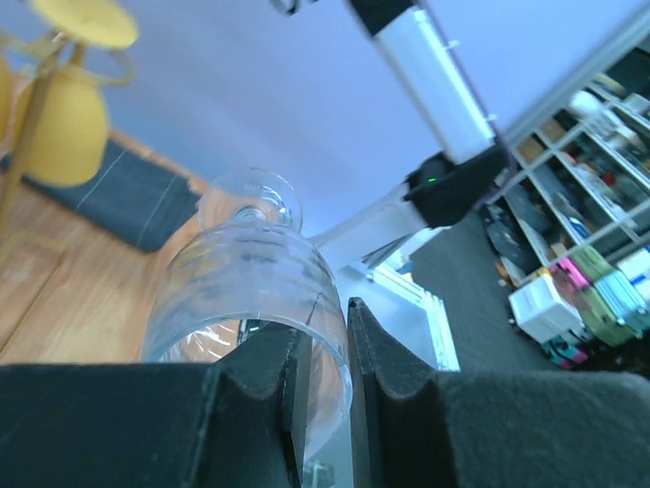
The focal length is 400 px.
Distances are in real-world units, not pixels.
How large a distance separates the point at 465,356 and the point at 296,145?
7.597 ft

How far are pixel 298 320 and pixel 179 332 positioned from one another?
33mm

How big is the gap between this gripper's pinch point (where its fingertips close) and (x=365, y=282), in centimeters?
84.6

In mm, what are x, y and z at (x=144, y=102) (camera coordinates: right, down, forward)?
(-368, -286, 775)

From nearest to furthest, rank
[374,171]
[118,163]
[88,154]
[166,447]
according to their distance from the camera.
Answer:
[166,447] < [88,154] < [118,163] < [374,171]

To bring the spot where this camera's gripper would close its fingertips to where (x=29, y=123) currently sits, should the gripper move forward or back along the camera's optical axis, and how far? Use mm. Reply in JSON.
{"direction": "forward", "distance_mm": 171}

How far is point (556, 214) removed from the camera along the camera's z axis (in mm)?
4205

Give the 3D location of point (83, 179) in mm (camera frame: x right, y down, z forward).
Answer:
(-263, -72, 417)

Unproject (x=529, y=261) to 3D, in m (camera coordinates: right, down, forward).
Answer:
(2.116, 0.151, 4.209)

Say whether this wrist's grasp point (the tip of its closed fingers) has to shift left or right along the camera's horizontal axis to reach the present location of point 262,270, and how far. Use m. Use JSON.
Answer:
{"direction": "left", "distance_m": 0.021}

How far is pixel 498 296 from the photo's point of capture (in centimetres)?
369.7

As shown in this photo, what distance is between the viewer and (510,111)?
78.6 cm

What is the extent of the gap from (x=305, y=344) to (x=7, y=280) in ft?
1.768

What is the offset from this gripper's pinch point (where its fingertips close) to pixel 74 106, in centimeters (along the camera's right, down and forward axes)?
(-23.2, -14.6, 20.5)

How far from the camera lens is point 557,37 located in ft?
2.285

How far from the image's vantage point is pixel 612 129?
4299 millimetres

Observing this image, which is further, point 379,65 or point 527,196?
point 527,196

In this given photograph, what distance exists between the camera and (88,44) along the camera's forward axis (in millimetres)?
307

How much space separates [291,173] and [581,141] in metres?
4.925

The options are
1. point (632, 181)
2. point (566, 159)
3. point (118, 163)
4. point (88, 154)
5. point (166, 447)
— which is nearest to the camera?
point (166, 447)

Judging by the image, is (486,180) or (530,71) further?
(530,71)

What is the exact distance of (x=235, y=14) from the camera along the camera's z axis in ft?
2.218

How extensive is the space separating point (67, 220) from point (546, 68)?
858 mm

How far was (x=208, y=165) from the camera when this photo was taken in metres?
0.866

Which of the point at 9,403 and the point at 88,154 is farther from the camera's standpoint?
the point at 88,154

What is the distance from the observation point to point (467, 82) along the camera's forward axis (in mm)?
452

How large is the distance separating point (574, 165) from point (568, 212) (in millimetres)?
707
